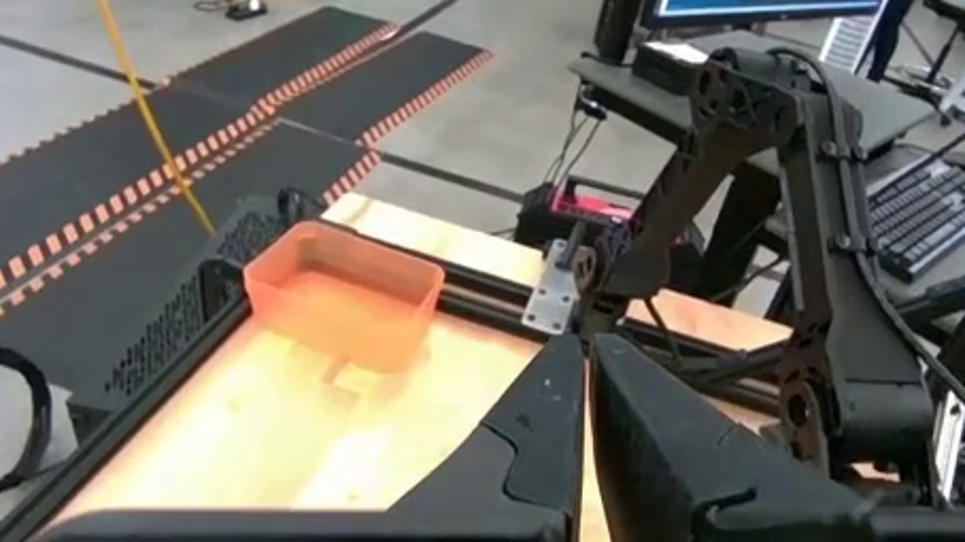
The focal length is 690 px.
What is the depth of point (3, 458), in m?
1.40
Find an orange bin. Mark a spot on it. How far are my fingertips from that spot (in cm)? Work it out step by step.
Where the fingertips would meet: pixel (583, 366), depth ≈ 11.0 cm
Orange bin: pixel (309, 275), depth ≈ 79.5 cm
Ahead = object depth - fingertip depth = 79.5 - 11.0 = 68.5 cm
Right of the fingertips ≈ -25.4 cm
Down from the fingertips ≈ 1.4 cm
Distance = sqrt(ahead^2 + right^2 + down^2) = sqrt(68.5^2 + (-25.4)^2 + 1.4^2) = 73.1 cm
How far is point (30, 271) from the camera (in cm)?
187.5
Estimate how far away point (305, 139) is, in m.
2.75
